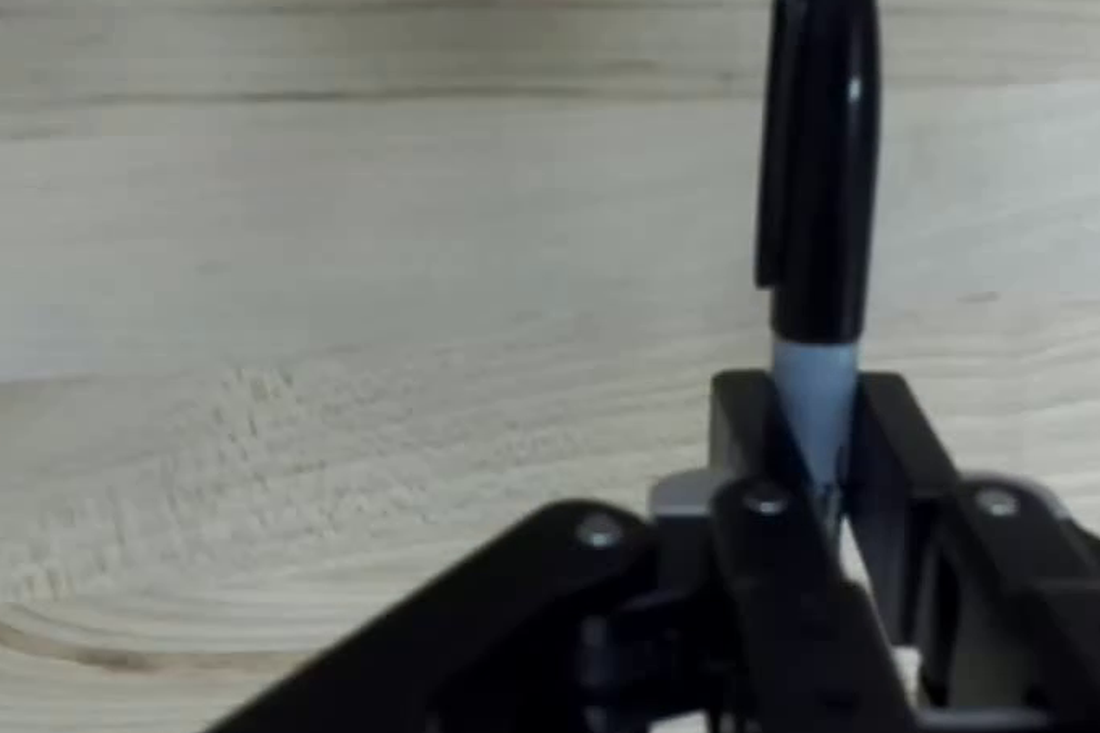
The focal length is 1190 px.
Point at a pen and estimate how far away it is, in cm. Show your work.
Location: (820, 149)
Edges: (755, 235), (871, 244)
Size in the image = √((871 − 755)² + (244 − 235)²) = 116 px
Real size ≈ 1.5 cm
Depth = focal length × real size / size in the image = 1190 × 1.5 / 116 = 15.4 cm
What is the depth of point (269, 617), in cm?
22.6
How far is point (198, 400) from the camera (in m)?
0.216
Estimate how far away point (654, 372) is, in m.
0.222
